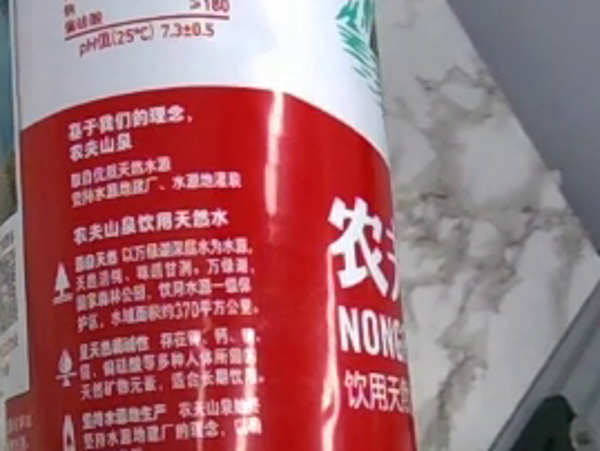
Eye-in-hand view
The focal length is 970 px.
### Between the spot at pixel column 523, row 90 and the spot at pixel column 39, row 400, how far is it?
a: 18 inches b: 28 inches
b

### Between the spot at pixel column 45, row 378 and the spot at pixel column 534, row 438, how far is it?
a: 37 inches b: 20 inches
b

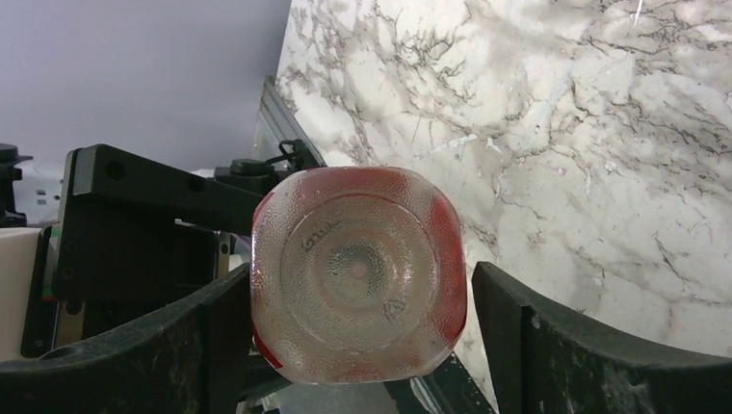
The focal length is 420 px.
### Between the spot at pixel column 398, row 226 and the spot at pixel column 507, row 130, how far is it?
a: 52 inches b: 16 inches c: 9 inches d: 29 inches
c

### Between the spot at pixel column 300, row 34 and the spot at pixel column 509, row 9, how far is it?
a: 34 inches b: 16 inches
b

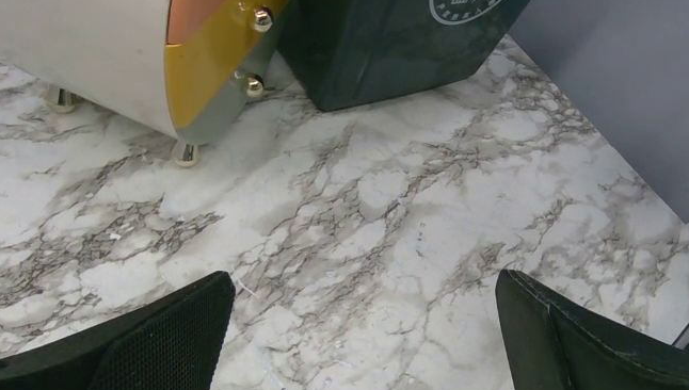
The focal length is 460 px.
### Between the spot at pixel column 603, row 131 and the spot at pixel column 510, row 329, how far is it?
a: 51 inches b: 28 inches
b

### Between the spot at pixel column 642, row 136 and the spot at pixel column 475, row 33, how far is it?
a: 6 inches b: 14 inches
b

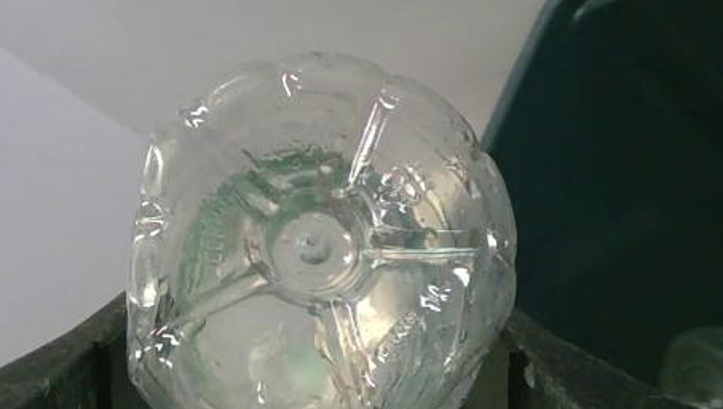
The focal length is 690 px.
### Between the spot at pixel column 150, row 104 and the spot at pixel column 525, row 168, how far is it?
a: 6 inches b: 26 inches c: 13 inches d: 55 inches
b

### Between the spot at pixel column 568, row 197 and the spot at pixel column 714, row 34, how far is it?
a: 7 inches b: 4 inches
b

